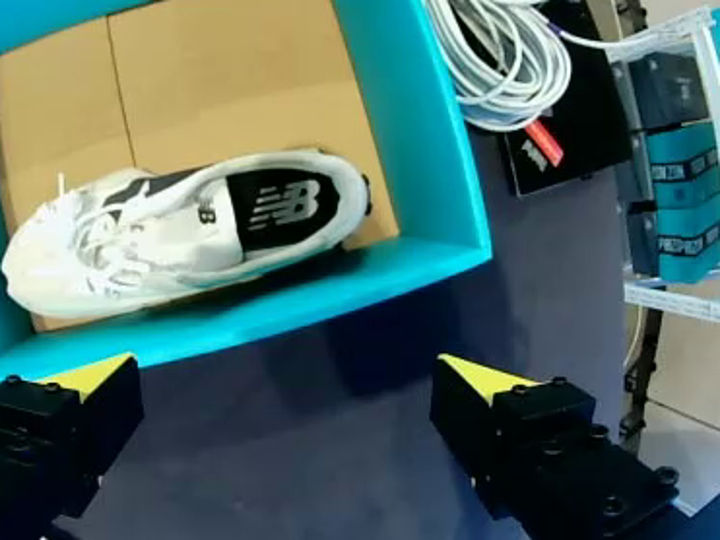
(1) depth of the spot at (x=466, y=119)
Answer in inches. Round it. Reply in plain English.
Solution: Along the camera's viewing axis, the spot at (x=466, y=119) is 13 inches out.
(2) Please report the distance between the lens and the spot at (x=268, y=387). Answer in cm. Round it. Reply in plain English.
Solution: The spot at (x=268, y=387) lies at roughly 36 centimeters from the camera.
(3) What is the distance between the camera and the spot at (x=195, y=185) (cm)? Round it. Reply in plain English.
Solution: From the viewpoint of this photo, the spot at (x=195, y=185) is 23 centimeters away.
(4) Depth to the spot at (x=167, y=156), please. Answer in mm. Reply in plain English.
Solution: The estimated depth of the spot at (x=167, y=156) from the camera is 306 millimeters.
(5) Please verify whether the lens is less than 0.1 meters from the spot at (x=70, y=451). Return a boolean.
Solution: True
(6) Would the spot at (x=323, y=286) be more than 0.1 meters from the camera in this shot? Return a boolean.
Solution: True
